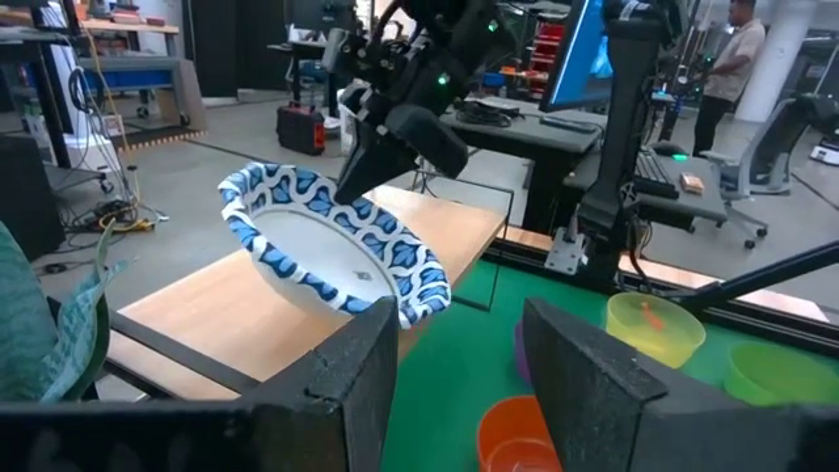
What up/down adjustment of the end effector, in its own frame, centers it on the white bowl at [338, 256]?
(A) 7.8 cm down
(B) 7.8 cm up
A
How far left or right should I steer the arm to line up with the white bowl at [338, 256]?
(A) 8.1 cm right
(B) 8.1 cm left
B
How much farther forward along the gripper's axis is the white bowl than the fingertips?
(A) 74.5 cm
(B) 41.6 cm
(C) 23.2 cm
C
